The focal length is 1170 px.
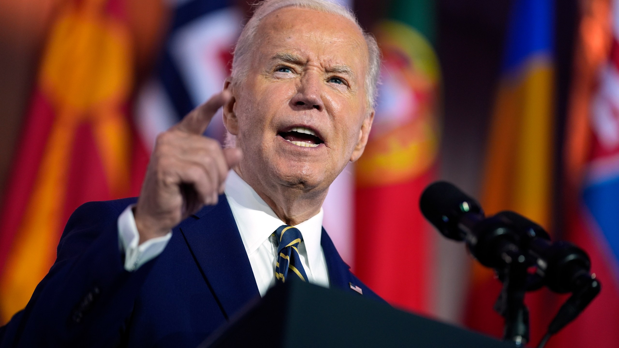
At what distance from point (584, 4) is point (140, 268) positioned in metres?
6.01

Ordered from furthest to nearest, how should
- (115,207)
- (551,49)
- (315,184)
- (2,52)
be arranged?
(551,49), (2,52), (315,184), (115,207)

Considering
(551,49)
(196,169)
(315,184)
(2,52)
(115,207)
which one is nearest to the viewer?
(196,169)

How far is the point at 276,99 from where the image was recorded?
3449 mm

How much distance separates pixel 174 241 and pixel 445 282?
495 cm

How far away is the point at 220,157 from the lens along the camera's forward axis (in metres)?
1.93

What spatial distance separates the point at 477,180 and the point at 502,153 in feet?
2.42

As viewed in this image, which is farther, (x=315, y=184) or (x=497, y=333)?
(x=497, y=333)

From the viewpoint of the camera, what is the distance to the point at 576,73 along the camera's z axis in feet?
24.7

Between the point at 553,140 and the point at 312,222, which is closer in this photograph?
the point at 312,222

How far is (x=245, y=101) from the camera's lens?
3637 mm

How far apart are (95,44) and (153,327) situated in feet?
13.6

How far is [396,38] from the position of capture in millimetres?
7430

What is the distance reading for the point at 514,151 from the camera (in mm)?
7320

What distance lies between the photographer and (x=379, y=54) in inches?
178

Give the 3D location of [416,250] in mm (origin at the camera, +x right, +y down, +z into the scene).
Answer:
(642, 458, 7000)

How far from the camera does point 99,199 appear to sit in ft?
20.2

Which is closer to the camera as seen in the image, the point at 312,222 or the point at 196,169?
the point at 196,169

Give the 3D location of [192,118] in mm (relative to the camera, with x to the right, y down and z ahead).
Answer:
(-196, -93, 1948)

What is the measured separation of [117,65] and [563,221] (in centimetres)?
307

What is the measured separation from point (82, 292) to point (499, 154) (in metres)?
5.60

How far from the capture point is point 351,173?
726 cm

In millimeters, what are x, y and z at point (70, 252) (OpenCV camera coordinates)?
(-522, 172, 2545)
